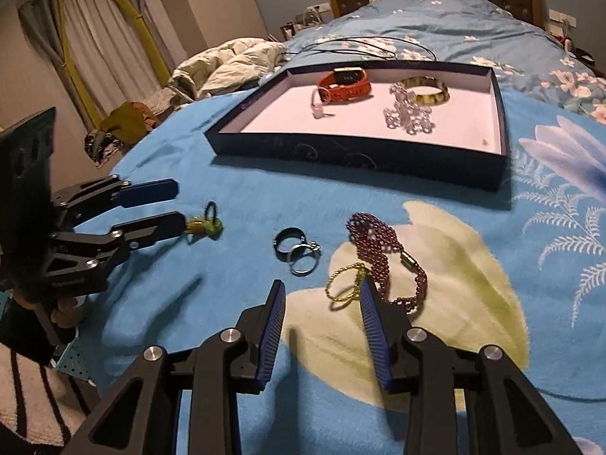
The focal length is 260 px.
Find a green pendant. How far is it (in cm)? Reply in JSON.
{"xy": [209, 225], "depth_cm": 19.7}
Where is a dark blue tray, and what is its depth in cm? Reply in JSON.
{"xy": [353, 149], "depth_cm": 19.1}
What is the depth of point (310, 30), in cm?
143.6
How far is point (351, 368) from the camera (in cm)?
11.1
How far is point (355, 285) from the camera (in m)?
0.140
